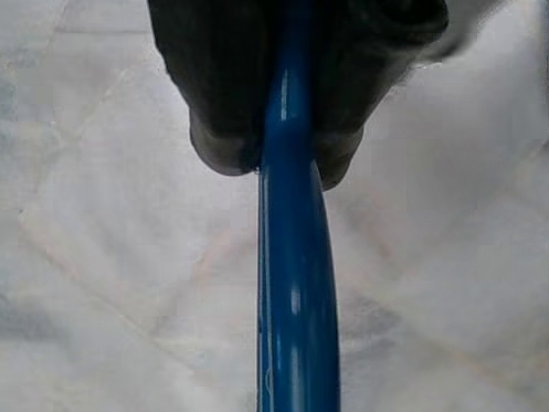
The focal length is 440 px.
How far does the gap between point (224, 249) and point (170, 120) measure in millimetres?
185

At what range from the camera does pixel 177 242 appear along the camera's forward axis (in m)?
0.60

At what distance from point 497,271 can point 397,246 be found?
129mm

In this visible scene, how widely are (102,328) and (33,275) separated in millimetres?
125

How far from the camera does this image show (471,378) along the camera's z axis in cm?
57.3

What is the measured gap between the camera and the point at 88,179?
60.2 centimetres

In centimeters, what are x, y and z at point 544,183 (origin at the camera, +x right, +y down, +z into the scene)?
(33.2, -2.7, 54.9)

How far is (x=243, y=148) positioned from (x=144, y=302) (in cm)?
57.8

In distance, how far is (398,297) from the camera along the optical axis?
0.57 metres

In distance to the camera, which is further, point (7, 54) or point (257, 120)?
point (7, 54)

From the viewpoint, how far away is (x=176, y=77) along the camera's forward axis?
0.227ft

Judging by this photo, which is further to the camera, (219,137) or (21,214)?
(21,214)

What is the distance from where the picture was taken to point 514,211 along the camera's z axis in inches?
21.83

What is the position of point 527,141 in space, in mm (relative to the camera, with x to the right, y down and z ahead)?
(307, -78, 541)

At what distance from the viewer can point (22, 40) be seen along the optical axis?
23.27 inches

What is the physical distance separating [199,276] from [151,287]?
0.07 metres

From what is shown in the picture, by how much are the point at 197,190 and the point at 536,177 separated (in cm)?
42.7

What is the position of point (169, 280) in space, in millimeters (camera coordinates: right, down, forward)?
(-143, 101, 601)

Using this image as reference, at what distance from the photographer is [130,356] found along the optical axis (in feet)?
2.02

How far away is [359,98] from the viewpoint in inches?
2.69
